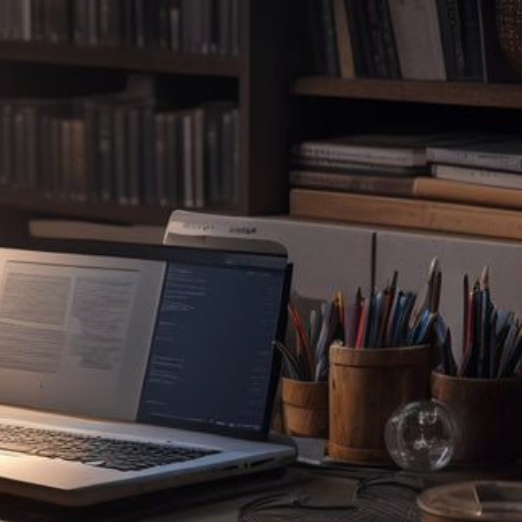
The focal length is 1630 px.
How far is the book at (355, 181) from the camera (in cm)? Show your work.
Endpoints: (289, 179), (413, 186)
Real size: about 22.8 cm
Size in the image = sqrt((413 - 289)^2 + (186 - 179)^2) = 124 px
Distance = focal length * real size / size in the image = 1630 * 22.8 / 124 = 299.7 cm
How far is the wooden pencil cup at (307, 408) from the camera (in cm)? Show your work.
Endpoints: (304, 380), (304, 437)
Real size: about 6.4 cm
Size in the image = 437 - 380 = 57 px
Distance = focal length * real size / size in the image = 1630 * 6.4 / 57 = 183.0 cm
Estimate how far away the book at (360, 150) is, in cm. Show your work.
Endpoints: (294, 149), (427, 153)
Real size: about 24.5 cm
Size in the image = sqrt((427 - 294)^2 + (153 - 149)^2) = 133 px
Distance = focal length * real size / size in the image = 1630 * 24.5 / 133 = 300.3 cm
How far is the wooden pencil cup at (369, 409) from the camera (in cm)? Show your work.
Endpoints: (378, 349), (379, 465)
Real size: about 12.4 cm
Size in the image = sqrt((379 - 378)^2 + (465 - 349)^2) = 116 px
Distance = focal length * real size / size in the image = 1630 * 12.4 / 116 = 174.2 cm
